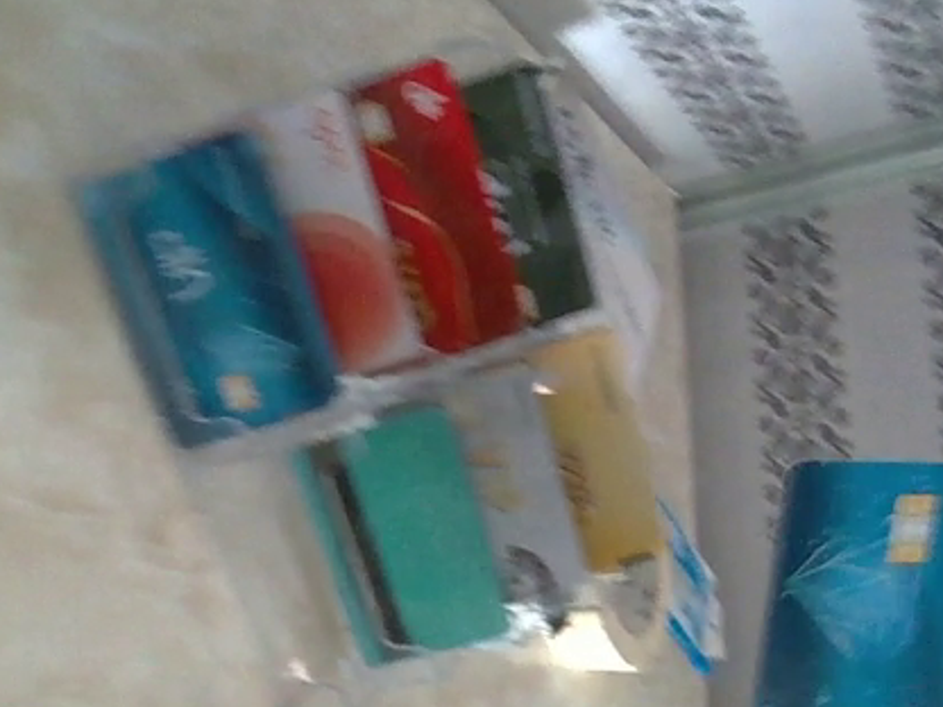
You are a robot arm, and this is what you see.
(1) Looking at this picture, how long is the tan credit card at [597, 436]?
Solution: 8.5 cm
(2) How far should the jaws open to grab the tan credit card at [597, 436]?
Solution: 3.0 cm
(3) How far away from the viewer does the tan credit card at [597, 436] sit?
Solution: 31.5 cm
